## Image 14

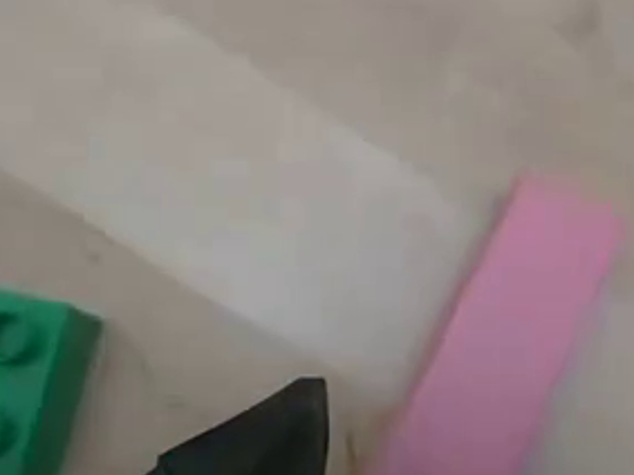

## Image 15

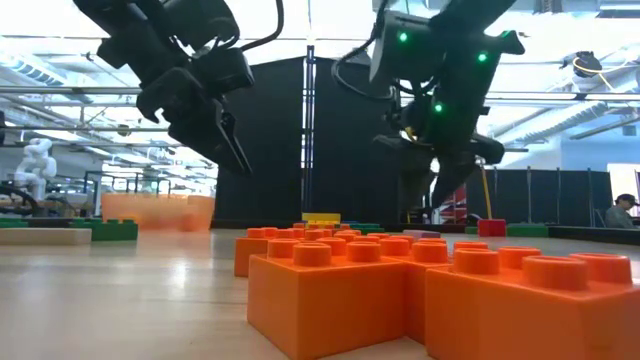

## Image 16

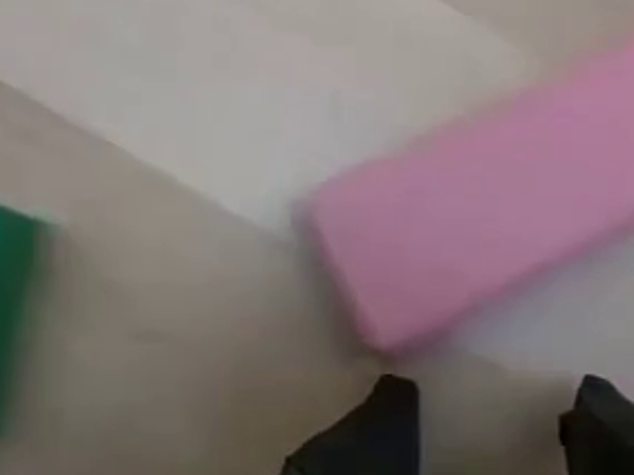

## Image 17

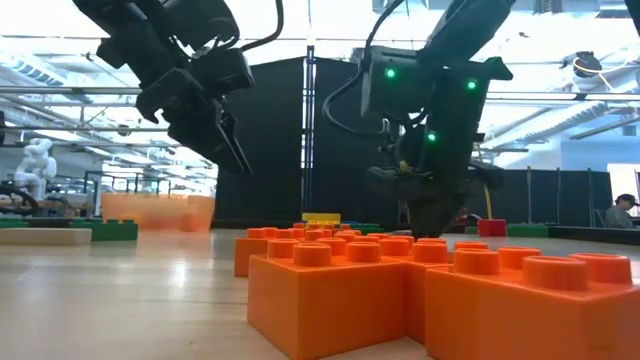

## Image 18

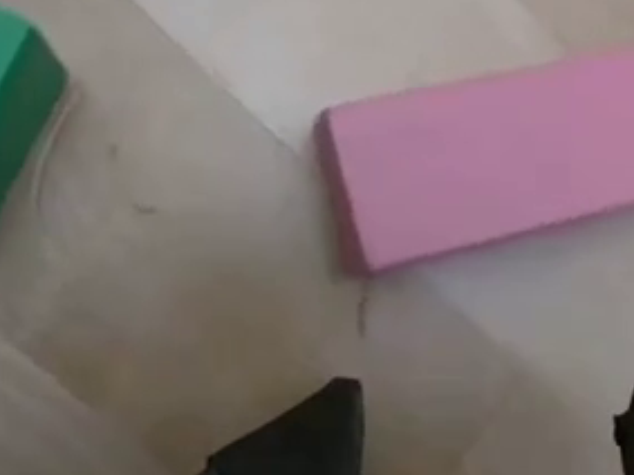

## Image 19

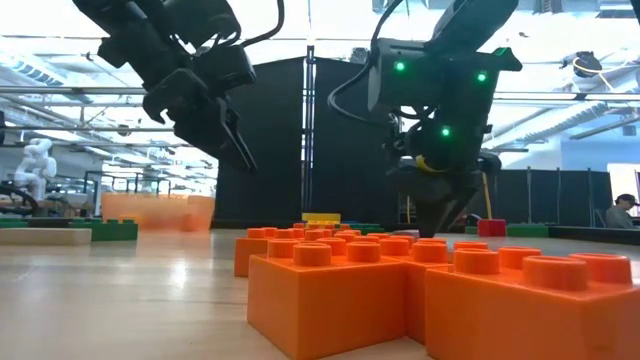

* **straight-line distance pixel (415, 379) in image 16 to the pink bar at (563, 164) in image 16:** 1.4 in.
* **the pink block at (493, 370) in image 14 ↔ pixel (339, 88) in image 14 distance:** 2.7 in.
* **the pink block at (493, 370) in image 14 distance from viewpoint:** 5.5 in.
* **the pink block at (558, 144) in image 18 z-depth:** 4.2 in.
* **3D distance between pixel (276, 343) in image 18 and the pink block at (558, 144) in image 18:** 2.0 in.
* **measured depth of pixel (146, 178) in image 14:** 6.2 in.
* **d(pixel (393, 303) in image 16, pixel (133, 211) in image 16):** 1.5 in.
